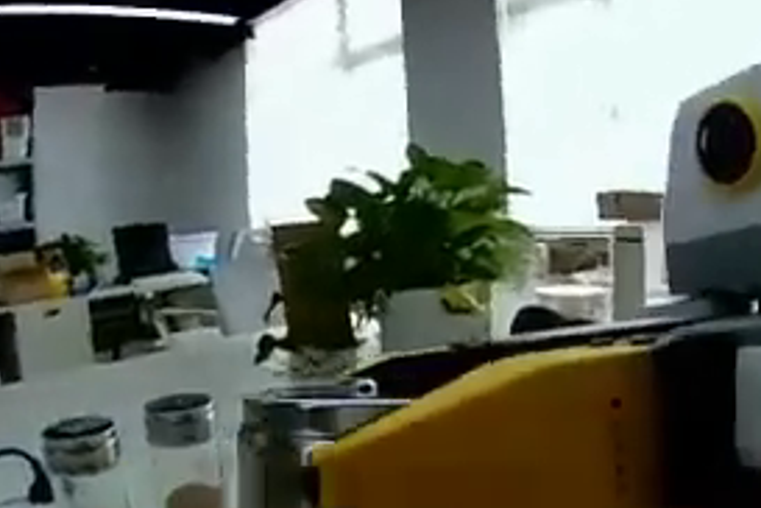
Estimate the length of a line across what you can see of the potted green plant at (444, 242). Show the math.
True size: about 30.2 cm
Edge pixels: (343, 284), (509, 217)
Size in the image = sqrt((509 - 343)^2 + (284 - 217)^2) = 179 px
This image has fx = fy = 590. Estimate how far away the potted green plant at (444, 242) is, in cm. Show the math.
Depth = focal length * true size / size in the image = 590 * 30.2 / 179 = 99.5 cm
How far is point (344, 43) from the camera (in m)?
3.423
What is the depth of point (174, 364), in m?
1.113
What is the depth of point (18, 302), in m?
2.607
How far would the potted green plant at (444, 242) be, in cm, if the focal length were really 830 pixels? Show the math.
Depth = focal length * true size / size in the image = 830 * 30.2 / 179 = 140.0 cm
